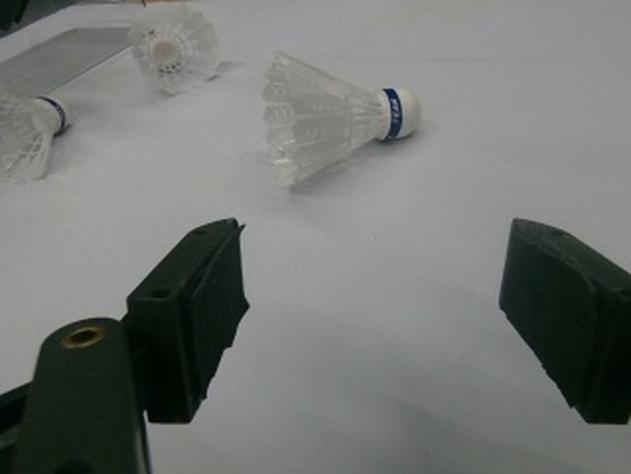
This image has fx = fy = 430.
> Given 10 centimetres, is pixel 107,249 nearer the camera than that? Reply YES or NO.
NO
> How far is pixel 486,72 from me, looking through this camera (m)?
0.27 metres.
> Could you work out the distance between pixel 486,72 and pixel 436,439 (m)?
Close to 0.23 metres.
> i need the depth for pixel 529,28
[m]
Depth: 0.30 metres.
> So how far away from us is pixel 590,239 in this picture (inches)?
Estimated at 6 inches.
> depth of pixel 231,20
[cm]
Its depth is about 44 centimetres.
